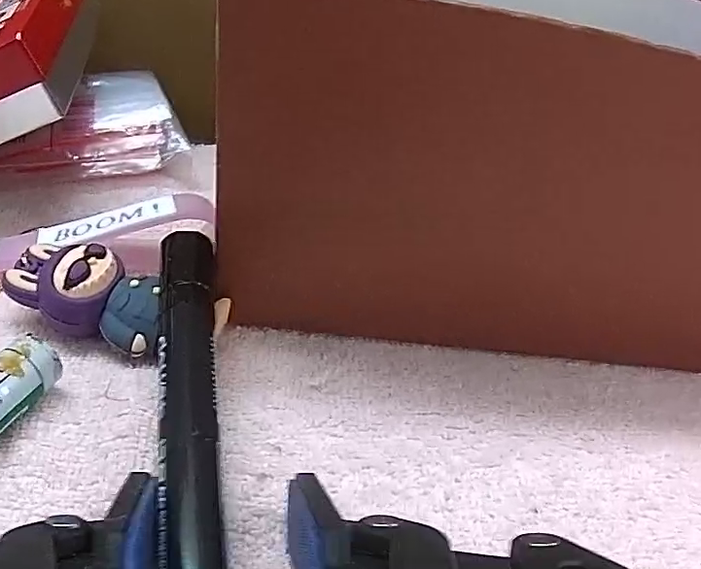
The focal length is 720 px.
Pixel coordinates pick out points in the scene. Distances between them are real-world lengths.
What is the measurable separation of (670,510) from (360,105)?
0.468ft

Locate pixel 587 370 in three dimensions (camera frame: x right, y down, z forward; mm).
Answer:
(81, 28, 235)

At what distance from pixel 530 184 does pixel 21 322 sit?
0.533 ft

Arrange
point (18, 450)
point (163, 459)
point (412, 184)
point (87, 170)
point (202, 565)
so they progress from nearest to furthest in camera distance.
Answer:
point (202, 565) < point (163, 459) < point (18, 450) < point (412, 184) < point (87, 170)

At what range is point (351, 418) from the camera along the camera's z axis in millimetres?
203

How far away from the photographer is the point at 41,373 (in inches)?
7.29

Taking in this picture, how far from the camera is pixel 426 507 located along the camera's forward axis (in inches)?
7.08

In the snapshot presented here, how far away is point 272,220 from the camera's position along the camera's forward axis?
0.214 meters

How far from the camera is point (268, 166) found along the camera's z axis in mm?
202

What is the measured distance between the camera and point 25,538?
0.080 m

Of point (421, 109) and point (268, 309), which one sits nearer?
point (421, 109)

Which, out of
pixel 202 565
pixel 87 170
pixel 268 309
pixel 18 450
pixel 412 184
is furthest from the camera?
pixel 87 170

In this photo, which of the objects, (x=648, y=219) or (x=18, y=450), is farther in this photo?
(x=648, y=219)

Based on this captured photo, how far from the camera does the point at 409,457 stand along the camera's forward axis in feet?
0.637

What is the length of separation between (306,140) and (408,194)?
3.3 cm

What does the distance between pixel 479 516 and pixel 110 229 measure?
15.2 cm

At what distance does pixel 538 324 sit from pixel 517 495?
68 millimetres

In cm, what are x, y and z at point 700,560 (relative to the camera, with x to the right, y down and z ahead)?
(10.0, 7.3, 17.5)

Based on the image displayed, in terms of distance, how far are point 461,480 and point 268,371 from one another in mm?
66

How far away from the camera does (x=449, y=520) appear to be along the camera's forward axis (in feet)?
0.582

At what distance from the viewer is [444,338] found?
0.791 ft

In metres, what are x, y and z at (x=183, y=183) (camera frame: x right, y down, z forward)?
(-0.068, -0.042, 0.292)
